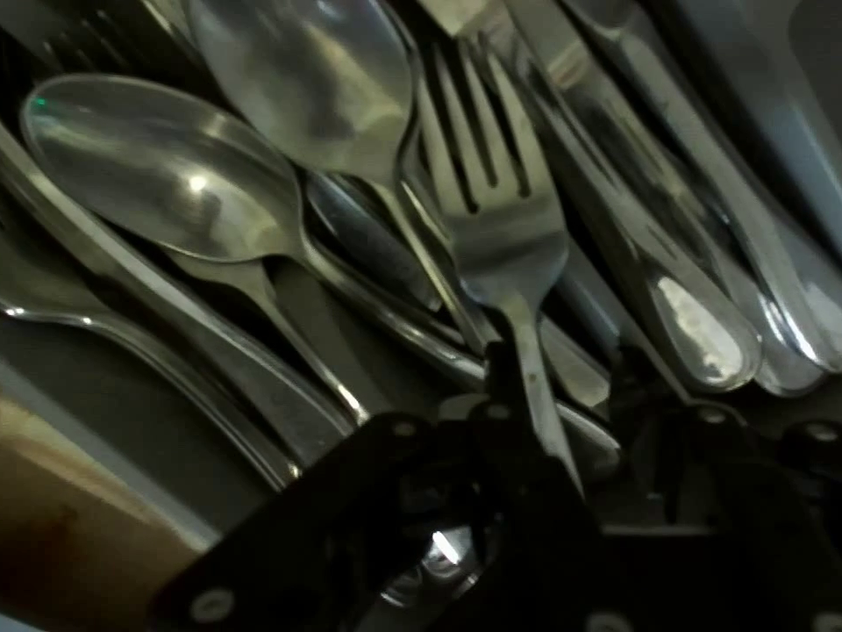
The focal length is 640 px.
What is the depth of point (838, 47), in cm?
19.0
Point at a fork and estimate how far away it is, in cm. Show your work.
Position in the image: (502, 246)
Edges: (460, 279), (567, 253)
Size in the image = sqrt((567 - 460)^2 + (279 - 253)^2) = 110 px
Real size: about 2.5 cm
Distance = focal length * real size / size in the image = 640 * 2.5 / 110 = 14.5 cm
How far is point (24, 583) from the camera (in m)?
0.221
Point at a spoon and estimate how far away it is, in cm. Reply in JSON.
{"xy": [166, 167], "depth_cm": 14.8}
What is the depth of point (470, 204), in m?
0.141
